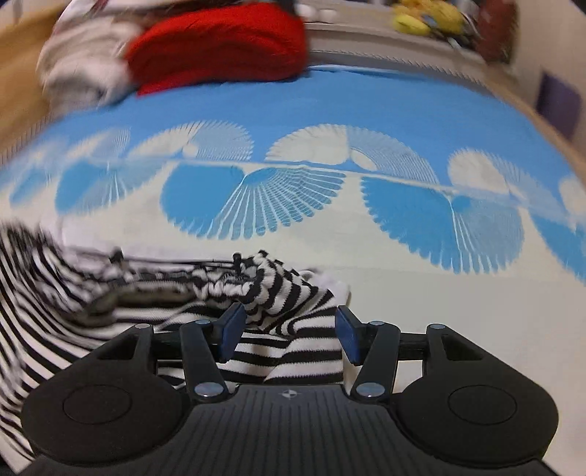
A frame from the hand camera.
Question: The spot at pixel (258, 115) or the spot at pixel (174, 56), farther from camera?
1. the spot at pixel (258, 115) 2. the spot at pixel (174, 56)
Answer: 2

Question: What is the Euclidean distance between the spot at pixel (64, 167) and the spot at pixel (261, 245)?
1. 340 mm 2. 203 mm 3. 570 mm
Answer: 3

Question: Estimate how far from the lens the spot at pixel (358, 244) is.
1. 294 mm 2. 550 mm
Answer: 1

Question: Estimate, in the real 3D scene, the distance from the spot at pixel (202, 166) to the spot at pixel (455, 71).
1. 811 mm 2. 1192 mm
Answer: 2

